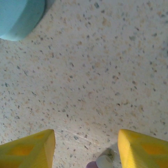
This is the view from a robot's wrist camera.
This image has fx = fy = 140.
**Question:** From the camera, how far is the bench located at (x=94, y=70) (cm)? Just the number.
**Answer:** 11.3

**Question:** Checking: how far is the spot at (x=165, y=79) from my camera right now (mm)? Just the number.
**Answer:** 94

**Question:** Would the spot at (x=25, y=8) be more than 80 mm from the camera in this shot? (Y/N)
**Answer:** Y.

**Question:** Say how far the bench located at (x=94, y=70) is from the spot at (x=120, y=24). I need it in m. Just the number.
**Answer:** 0.040

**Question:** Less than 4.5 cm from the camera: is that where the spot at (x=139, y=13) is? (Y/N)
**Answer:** N.

